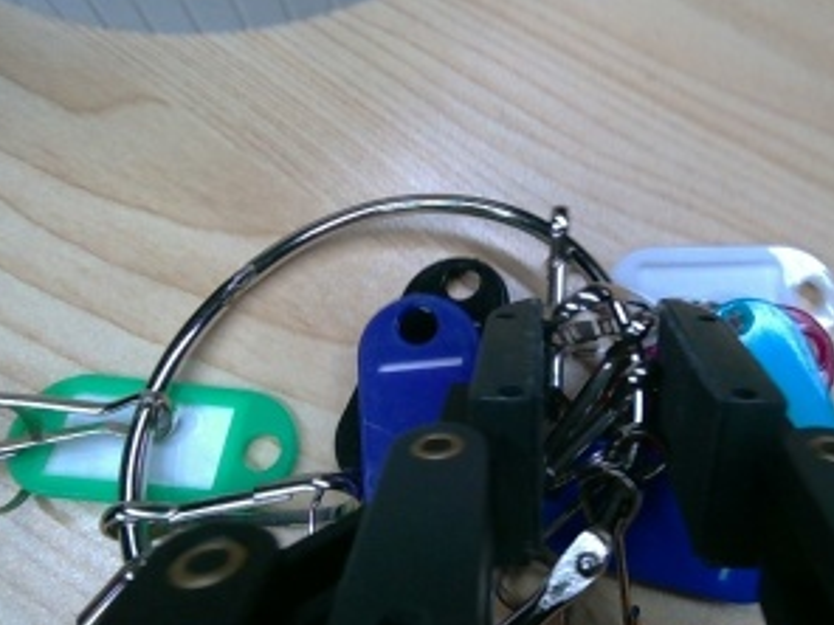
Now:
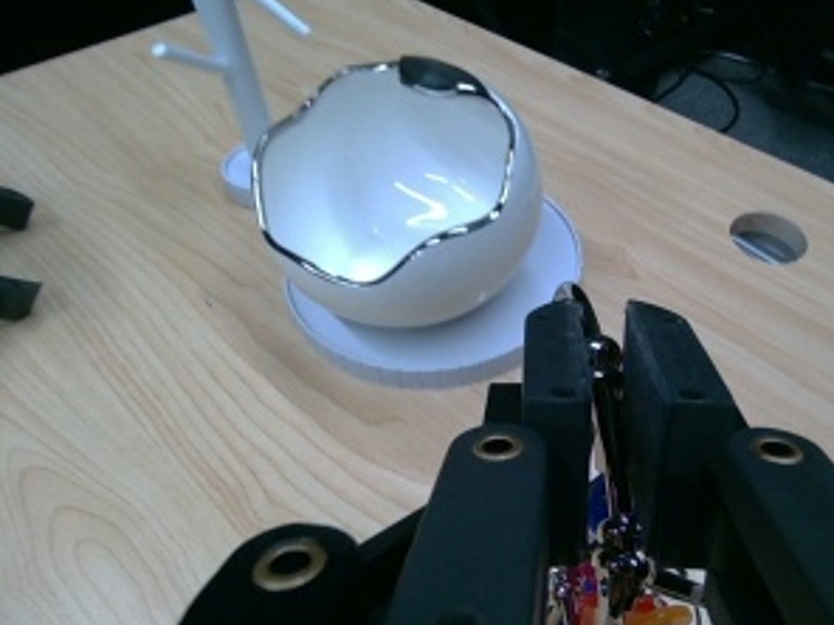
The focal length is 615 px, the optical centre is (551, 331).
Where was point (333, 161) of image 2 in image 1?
out of view
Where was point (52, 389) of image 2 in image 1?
out of view
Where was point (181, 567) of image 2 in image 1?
out of view
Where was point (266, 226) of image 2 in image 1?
out of view
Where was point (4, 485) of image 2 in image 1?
out of view
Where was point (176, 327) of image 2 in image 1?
out of view
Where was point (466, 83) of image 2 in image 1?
out of view
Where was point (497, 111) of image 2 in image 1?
out of view
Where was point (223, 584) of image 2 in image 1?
on the gripper
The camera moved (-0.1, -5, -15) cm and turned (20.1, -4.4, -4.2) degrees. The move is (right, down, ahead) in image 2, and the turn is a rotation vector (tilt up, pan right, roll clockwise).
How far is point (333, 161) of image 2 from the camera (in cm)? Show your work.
Same point in image 1: out of view, so can't triangulate
Depth by eye: about 32.7 cm
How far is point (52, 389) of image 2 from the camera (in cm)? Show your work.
Same point in image 1: out of view, so can't triangulate
Depth by eye: about 30.2 cm
